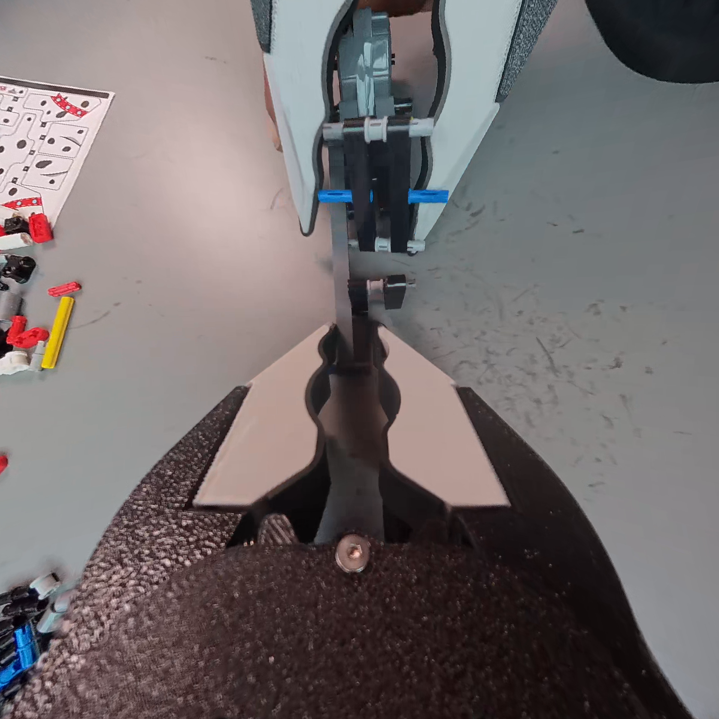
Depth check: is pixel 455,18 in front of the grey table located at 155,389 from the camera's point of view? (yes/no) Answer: Yes
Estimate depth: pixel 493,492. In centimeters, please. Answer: Its depth is about 6.6 cm.
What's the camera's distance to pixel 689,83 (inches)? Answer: Depth: 6.9 in.
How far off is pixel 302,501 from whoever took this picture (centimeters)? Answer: The depth is 7.0 cm.
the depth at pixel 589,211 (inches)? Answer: Close to 6.4 in.
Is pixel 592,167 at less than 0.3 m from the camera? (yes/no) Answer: Yes
